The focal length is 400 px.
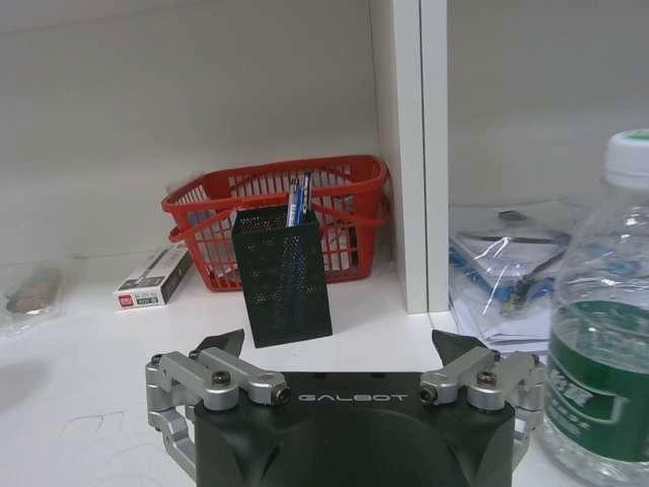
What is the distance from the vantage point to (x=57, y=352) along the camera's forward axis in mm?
393

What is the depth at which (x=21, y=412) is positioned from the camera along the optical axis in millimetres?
317

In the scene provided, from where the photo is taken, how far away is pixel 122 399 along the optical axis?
0.316 metres

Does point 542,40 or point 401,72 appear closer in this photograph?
point 401,72

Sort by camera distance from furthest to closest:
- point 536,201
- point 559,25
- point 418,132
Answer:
1. point 536,201
2. point 559,25
3. point 418,132

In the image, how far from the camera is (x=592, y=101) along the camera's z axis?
1.691 ft

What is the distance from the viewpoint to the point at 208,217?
419 mm

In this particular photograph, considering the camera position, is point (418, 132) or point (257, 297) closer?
point (418, 132)

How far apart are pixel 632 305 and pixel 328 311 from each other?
0.228 metres

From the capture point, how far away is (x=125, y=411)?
0.996 feet

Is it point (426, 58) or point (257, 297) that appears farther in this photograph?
point (257, 297)

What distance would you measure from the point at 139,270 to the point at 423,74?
0.407 meters

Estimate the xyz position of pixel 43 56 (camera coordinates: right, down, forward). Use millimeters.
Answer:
(-373, -258, 531)

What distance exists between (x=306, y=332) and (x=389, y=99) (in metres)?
0.228

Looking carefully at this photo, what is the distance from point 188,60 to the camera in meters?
0.524

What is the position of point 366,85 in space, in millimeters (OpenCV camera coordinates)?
(63, -214, 526)

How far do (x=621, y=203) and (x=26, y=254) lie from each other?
781mm

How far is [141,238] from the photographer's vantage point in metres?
0.628

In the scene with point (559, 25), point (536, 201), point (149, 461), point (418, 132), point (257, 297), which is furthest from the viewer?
point (536, 201)

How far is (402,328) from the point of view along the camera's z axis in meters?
0.359

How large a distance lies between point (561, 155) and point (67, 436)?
2.087 feet

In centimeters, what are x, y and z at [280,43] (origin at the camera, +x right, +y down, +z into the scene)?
(-5.0, -26.4, 51.1)

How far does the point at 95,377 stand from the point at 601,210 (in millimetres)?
388
